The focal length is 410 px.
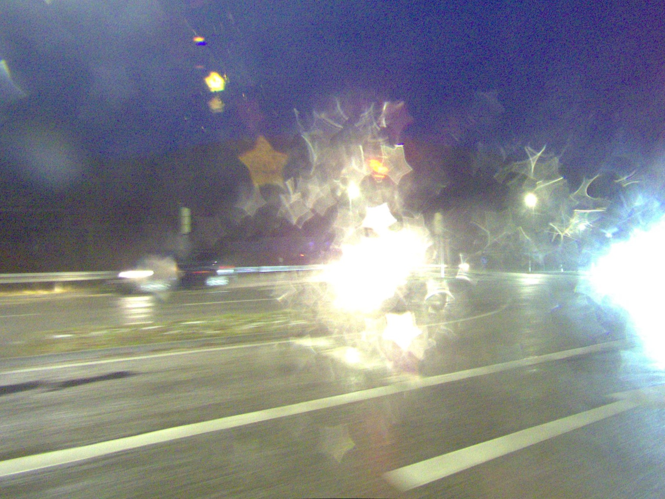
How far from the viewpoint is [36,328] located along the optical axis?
6.85 m

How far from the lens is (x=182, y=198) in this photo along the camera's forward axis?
1947 cm

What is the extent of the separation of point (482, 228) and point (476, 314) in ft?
67.9

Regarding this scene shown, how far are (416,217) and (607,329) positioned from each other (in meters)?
15.8

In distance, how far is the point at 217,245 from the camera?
31138 millimetres

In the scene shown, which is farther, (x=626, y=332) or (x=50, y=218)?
(x=50, y=218)

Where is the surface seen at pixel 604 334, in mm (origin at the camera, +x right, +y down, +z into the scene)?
(4812, 1443, 7034)

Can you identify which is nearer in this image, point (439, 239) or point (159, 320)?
point (159, 320)

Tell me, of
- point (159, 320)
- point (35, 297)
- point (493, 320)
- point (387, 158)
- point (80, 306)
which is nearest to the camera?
point (159, 320)

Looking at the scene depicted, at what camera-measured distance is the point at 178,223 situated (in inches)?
765

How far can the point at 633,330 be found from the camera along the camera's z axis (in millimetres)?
7573

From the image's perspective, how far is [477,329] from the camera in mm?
7532

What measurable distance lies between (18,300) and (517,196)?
37.2 metres

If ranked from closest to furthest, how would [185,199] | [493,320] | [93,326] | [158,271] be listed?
[93,326] < [493,320] < [158,271] < [185,199]

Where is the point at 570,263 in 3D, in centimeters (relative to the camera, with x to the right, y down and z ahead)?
(2136, 123, 3586)

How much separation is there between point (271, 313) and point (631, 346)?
6270 millimetres

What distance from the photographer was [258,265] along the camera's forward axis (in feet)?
76.0

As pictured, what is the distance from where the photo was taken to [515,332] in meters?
7.18

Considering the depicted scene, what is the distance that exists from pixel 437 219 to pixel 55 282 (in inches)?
688

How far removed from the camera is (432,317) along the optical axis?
9.01m

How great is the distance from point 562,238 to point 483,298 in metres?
29.4

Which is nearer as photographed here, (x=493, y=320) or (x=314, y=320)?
(x=314, y=320)

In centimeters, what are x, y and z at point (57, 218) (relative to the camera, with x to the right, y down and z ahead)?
(-1312, -142, 2011)
